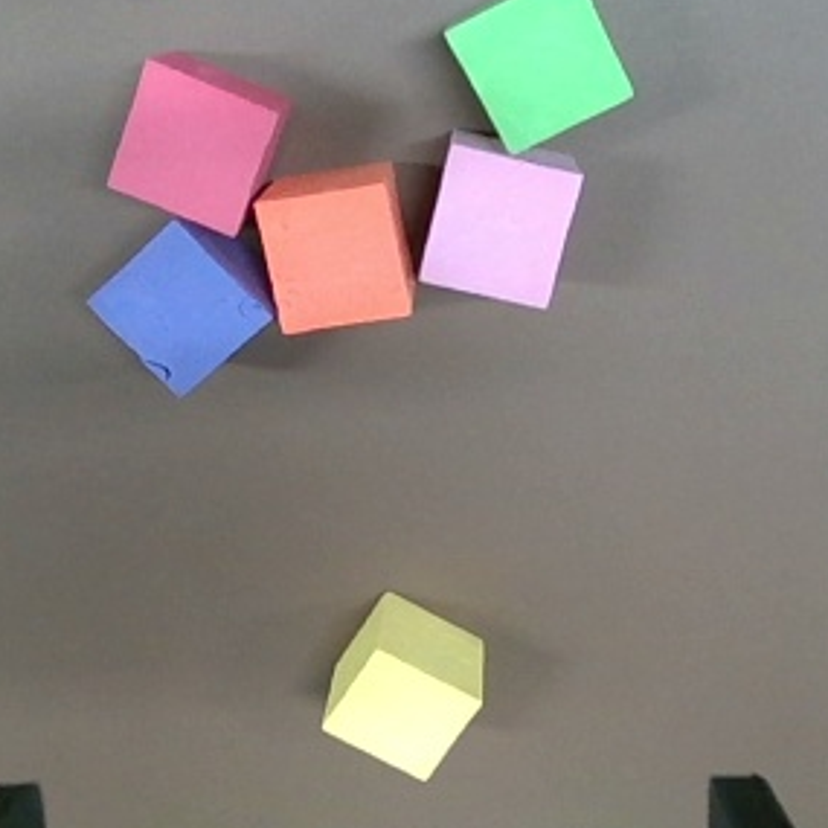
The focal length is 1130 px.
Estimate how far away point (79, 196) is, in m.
0.55
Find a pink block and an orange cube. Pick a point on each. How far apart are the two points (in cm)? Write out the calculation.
Pink block: at (199, 143), depth ≈ 48.1 cm
Orange cube: at (335, 239), depth ≈ 49.5 cm
Gap in the image plane ≈ 6.9 cm
Depth gap = 49.5 - 48.1 = 1.4 cm
Straight-line distance = √(gap in the image plane² + depth gap²) = √(6.9² + 1.4²) = 7.0 cm
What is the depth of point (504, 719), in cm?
64.6
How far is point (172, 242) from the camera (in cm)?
49.6
